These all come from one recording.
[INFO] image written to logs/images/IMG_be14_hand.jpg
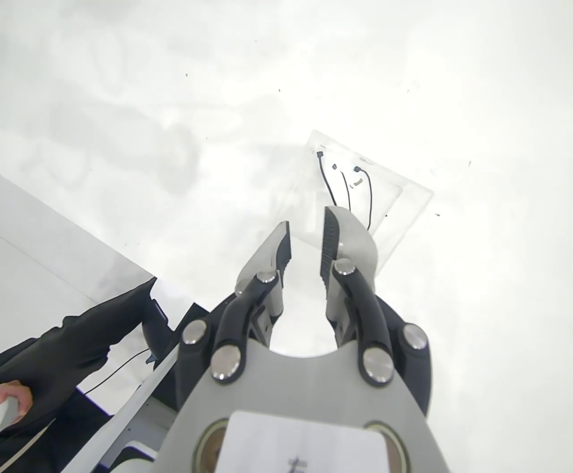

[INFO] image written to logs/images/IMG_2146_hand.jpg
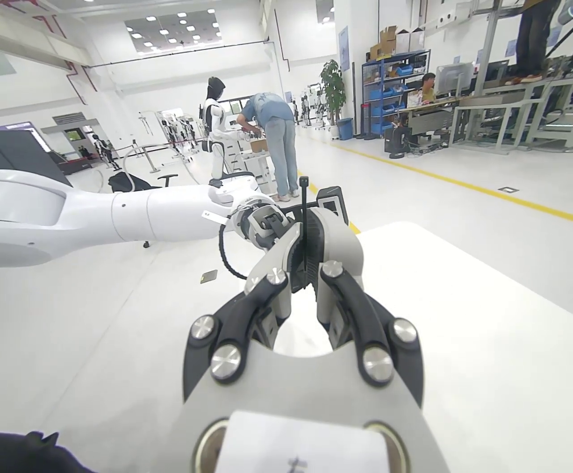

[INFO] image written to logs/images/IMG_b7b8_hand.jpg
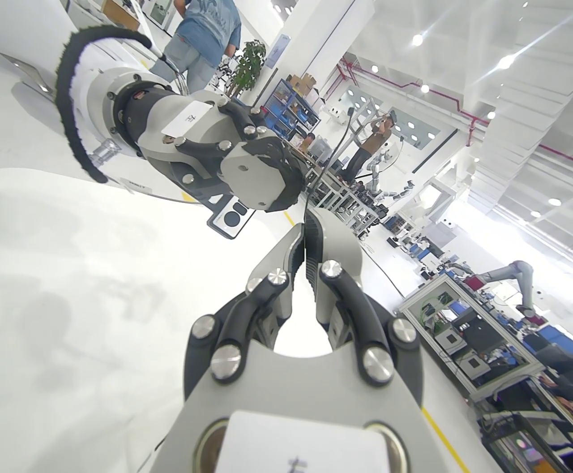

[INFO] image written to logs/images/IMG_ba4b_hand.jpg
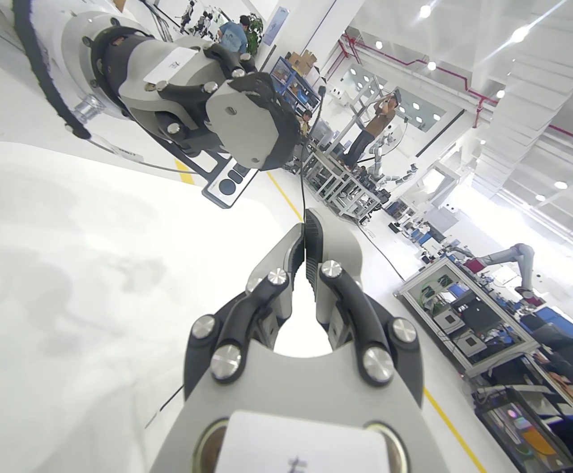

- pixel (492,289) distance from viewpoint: 2.821 metres
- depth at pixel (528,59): 3.208 metres
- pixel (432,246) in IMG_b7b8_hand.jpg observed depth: 5.706 metres
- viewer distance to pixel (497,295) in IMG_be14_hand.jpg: 0.190 metres
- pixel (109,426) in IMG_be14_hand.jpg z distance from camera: 0.331 metres
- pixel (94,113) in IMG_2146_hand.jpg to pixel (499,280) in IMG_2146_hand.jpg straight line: 7.830 metres
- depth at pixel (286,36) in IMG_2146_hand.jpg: 5.503 metres
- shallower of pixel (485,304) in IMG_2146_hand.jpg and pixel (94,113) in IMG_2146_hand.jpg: pixel (485,304) in IMG_2146_hand.jpg
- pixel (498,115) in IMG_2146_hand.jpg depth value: 3.188 metres
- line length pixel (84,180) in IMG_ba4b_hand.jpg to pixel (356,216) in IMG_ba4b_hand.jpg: 4.454 metres
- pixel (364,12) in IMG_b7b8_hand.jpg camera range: 4.301 metres
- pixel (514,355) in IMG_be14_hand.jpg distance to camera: 0.205 metres
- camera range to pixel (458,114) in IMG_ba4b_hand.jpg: 5.573 metres
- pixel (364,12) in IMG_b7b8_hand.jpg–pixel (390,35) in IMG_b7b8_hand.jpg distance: 1.019 metres
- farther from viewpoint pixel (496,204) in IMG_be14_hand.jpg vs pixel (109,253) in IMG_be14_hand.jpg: pixel (109,253) in IMG_be14_hand.jpg
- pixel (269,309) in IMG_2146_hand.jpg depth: 0.079 metres
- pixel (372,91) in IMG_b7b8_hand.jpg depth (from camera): 6.725 metres
